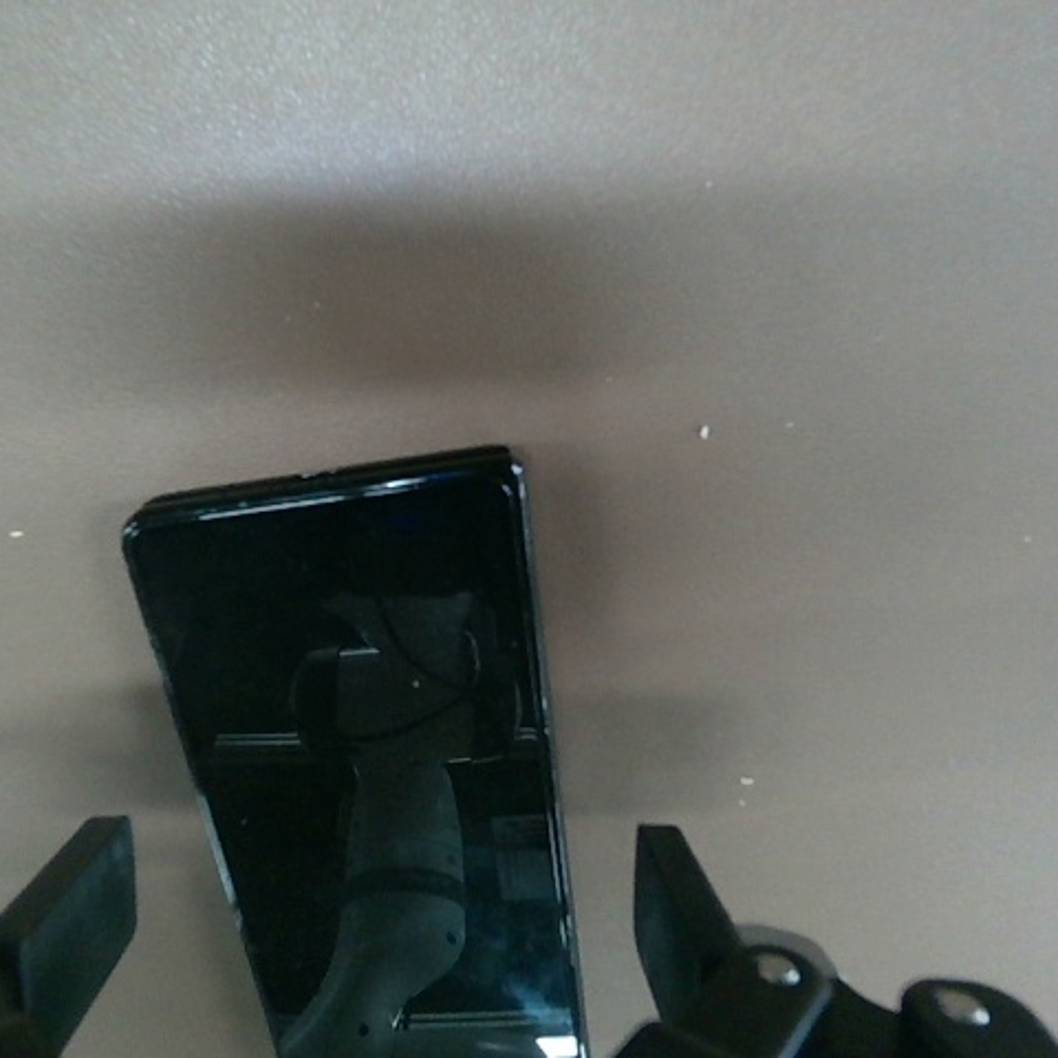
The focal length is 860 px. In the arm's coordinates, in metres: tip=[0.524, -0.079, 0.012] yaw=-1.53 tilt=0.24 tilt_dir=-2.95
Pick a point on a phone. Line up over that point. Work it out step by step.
Phone: at (342, 618)
Where the gripper would land: (392, 818)
Error right in the image: about -0.007 m
Error up in the image: about 0.044 m
Image right, in the arm's axes = (cos(yaw), sin(yaw)) = (cos(-1.53), sin(-1.53)) = (0.041, -0.999)
Image up, in the arm's axes = (-sin(yaw), cos(yaw)) = (0.999, 0.041)
Move = error right * image right + error up * image up = -0.007 * (0.041, -0.999) + 0.044 * (0.999, 0.041) = (0.044, 0.009) m
Target = tip + move = (0.524, -0.079) + (0.044, 0.009) = (0.568, -0.070) m
Distance to move = sqrt(0.044^2 + 0.009^2) = 0.045 m
Lined up before the move (within 0.02 m)? 0.045 >= 0.02, so no
